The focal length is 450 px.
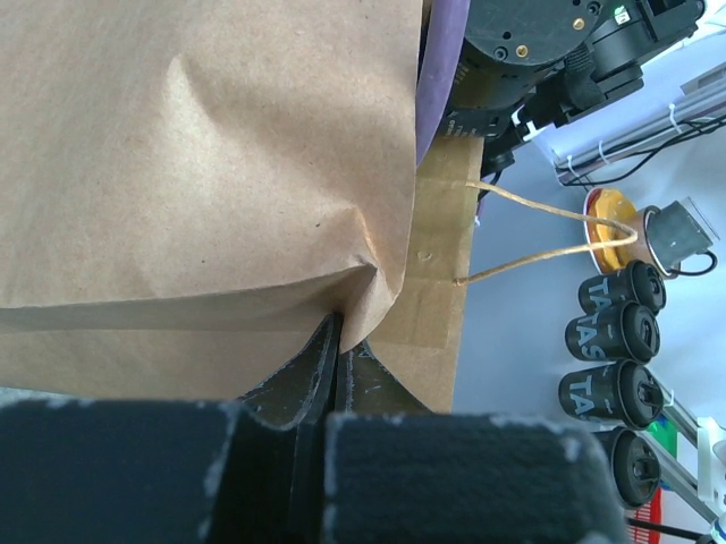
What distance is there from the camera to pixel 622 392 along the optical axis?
1.792 feet

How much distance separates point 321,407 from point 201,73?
0.10 m

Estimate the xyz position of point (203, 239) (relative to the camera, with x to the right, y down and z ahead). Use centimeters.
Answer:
(-4.3, -1.0, 12.1)

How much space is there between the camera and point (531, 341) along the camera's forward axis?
618 millimetres

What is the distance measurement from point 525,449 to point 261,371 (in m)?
0.12

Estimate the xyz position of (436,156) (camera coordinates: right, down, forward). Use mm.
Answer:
(41, -65, 244)

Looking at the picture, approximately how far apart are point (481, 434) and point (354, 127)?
0.11 metres

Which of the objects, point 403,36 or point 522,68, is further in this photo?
point 522,68

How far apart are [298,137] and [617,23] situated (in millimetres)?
189

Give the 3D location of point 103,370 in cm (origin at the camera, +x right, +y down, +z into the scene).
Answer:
(-8.7, 3.2, 14.8)

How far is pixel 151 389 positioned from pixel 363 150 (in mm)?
106

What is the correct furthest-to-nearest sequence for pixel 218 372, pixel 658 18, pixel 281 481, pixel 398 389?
pixel 658 18
pixel 218 372
pixel 398 389
pixel 281 481

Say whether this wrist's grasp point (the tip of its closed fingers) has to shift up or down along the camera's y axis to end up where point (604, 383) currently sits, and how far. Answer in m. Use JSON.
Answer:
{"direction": "down", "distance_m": 0.122}

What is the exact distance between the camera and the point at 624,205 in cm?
80.8

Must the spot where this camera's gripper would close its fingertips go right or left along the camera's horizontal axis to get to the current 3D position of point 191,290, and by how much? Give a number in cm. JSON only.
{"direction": "left", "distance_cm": 4.0}

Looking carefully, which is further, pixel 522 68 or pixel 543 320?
pixel 543 320

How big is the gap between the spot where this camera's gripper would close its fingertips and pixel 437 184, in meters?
0.12

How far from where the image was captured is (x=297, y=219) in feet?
0.40

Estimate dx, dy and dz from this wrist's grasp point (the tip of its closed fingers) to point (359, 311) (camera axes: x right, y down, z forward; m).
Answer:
(0.005, -0.007, -0.024)

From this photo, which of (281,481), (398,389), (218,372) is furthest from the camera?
(218,372)

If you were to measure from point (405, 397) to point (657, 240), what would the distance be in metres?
0.79

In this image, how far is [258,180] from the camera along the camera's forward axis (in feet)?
0.41

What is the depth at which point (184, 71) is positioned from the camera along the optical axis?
4.95 inches

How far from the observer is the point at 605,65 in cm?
21.9

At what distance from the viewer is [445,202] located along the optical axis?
0.782 ft

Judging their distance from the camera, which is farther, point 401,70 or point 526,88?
point 526,88

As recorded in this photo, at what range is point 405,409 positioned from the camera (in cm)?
7.9
